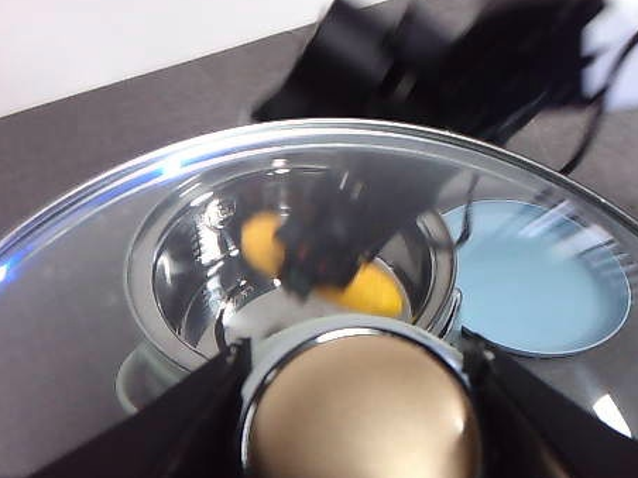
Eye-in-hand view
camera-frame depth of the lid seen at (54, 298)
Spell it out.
Seven inches
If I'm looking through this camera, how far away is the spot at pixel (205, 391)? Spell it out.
Four inches
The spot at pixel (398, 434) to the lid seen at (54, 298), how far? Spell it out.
Five inches
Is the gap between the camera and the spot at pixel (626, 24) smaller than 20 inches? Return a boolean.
True
